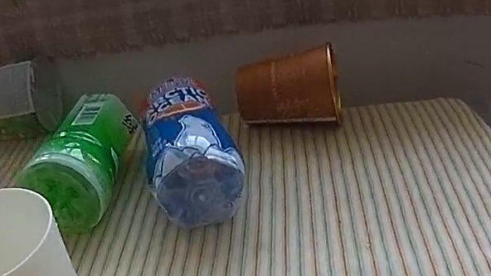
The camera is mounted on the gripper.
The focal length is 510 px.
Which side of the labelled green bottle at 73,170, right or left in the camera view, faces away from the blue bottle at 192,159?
left
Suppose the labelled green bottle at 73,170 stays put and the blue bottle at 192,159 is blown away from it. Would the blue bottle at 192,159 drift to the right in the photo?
yes
